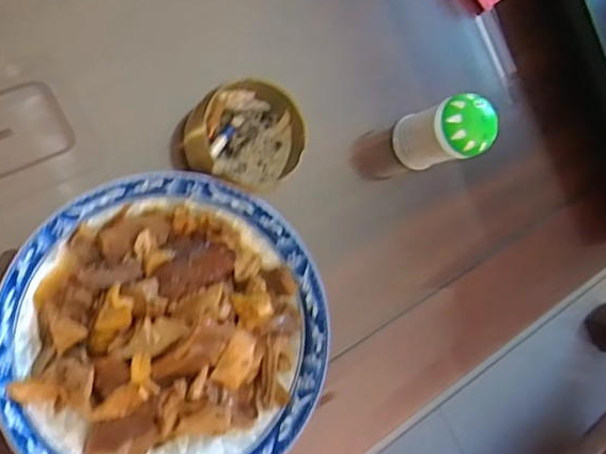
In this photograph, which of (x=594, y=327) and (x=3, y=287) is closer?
(x=3, y=287)

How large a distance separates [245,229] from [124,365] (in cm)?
12.5

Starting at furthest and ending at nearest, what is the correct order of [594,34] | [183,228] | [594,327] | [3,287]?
[594,327], [594,34], [183,228], [3,287]

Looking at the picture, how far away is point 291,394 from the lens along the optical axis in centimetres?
43.4

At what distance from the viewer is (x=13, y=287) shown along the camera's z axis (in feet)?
1.18

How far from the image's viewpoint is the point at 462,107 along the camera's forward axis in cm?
45.1

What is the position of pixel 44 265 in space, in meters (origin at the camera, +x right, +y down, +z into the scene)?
(-0.157, 0.023, 0.378)

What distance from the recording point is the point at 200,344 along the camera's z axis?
1.249ft

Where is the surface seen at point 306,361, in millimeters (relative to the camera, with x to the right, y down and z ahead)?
(2, 97, 438)

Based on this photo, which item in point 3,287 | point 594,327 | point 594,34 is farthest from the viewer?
point 594,327

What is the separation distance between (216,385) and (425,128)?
10.20 inches

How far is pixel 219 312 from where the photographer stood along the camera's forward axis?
1.331ft

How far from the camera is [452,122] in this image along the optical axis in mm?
453

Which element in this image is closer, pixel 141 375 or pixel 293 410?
pixel 141 375

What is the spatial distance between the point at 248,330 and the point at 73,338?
0.361 feet

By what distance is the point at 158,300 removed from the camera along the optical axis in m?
0.39

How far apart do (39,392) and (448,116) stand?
333 millimetres

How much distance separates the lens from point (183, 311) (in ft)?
1.27

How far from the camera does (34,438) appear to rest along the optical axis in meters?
0.36

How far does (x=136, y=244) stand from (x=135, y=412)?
106 millimetres

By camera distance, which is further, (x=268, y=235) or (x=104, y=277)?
(x=268, y=235)

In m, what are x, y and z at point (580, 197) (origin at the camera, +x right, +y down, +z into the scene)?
(0.298, -0.032, 0.645)

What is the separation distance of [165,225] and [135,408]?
0.389ft
